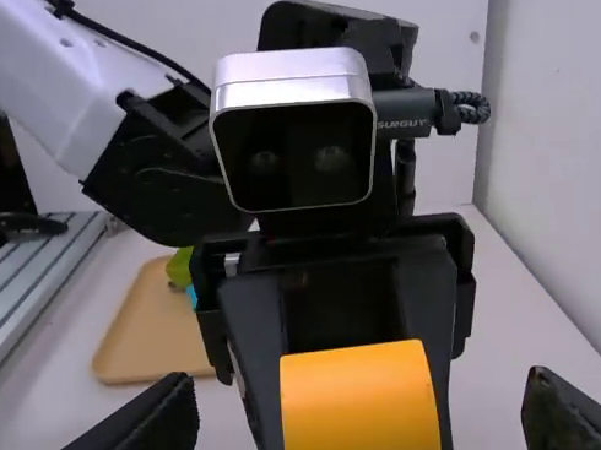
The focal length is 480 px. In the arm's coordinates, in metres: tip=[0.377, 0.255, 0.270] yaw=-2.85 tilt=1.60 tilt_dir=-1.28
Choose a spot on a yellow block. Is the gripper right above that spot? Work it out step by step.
Yellow block: at (359, 411)
Going straight down, the gripper lands at: (358, 415)
Error right in the picture ~ 0.001 m
Error up in the picture ~ -0.001 m
Picture right, in the arm's axes = (cos(yaw), sin(yaw)) = (cos(-2.85), sin(-2.85)) = (-0.958, -0.287)
Picture up, in the arm's axes = (-sin(yaw), cos(yaw)) = (0.287, -0.958)
Move = error right * picture right + error up * picture up = 0.001 * (-0.958, -0.287) + (-0.001) * (0.287, -0.958) = (-0.001, 0.001) m
Goal = tip + move = (0.377, 0.255) + (-0.001, 0.001) = (0.376, 0.256) m
Distance to move = sqrt((-0.001)**2 + 0.001**2) = 0.001 m
Lined up (within 0.02 m)? 0.001 < 0.02, so yes
